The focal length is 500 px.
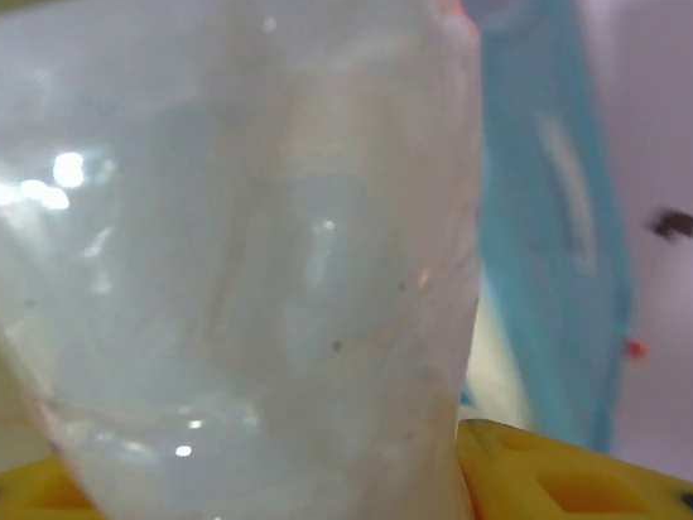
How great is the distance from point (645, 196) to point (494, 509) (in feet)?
1.552

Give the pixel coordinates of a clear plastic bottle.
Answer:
(240, 259)

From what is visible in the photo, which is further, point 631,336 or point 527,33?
point 631,336

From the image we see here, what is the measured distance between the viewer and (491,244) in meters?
0.230

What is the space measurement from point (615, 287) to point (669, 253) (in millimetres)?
105

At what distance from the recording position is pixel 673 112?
417 mm

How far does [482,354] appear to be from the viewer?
0.908 feet

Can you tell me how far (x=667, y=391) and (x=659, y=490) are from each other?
0.586 meters

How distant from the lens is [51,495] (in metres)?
0.064

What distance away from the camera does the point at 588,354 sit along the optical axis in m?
0.329

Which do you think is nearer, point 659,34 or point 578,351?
point 578,351

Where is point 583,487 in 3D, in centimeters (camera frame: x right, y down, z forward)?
(3.4, 3.3, 7.3)

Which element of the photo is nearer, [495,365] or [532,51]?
[495,365]

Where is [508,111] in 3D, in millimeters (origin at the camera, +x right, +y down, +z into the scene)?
(80, -74, 250)

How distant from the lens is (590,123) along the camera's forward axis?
39.6 centimetres

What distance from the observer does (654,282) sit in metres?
0.496

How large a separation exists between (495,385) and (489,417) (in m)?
0.044

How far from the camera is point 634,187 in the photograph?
461 mm
